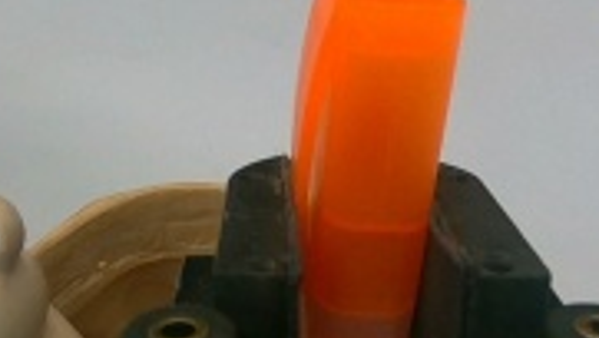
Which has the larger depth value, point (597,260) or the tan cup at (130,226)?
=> Point (597,260)
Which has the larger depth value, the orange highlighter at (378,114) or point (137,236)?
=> Point (137,236)
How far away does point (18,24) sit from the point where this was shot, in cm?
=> 34.3 centimetres
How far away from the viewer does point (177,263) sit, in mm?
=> 131 millimetres
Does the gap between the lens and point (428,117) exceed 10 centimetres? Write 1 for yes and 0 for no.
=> 0
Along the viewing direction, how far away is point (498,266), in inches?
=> 2.8 inches
